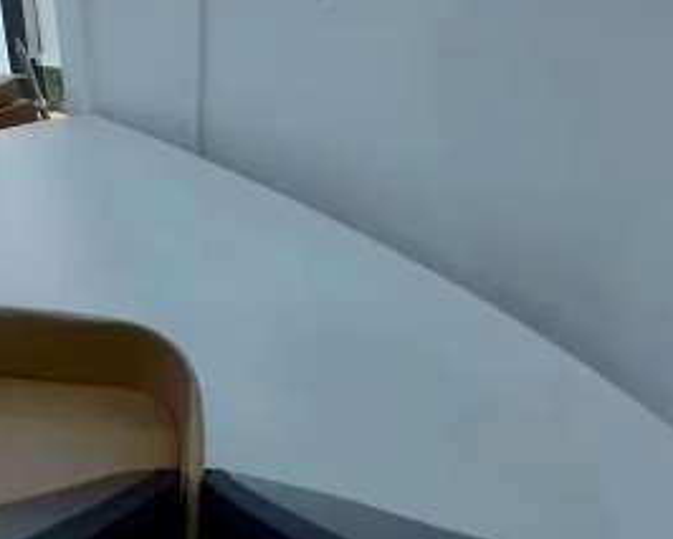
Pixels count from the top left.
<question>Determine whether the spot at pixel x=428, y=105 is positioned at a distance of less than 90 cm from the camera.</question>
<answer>yes</answer>
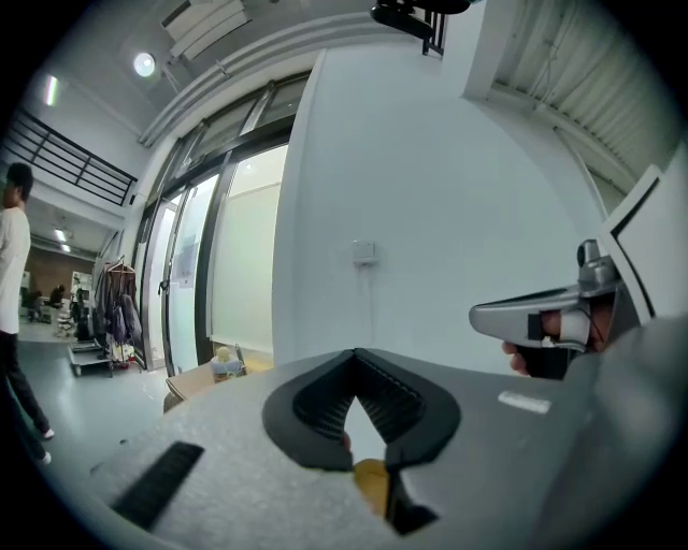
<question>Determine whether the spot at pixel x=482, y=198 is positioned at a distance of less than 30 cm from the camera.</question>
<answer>no</answer>
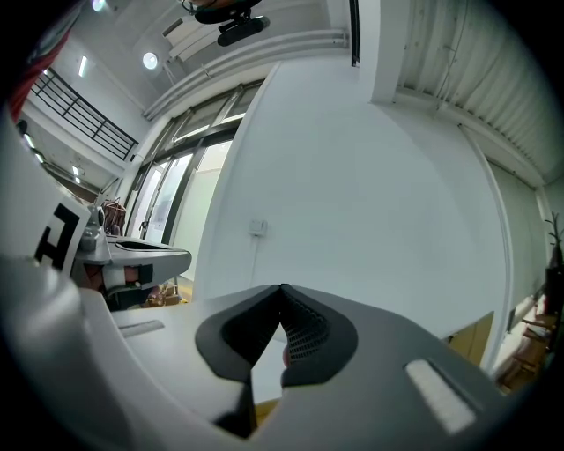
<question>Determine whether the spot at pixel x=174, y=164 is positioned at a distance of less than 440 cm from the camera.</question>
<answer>yes</answer>
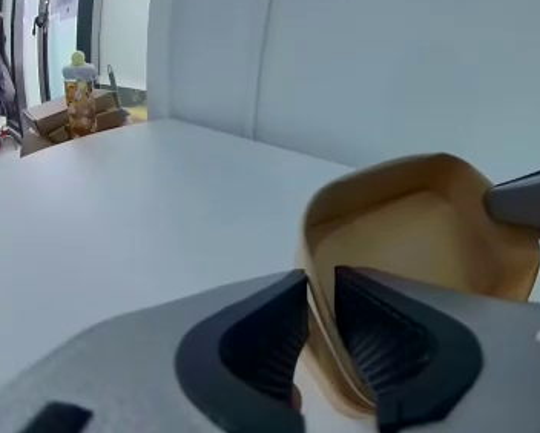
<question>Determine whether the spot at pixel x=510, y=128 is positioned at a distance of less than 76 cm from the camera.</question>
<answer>yes</answer>
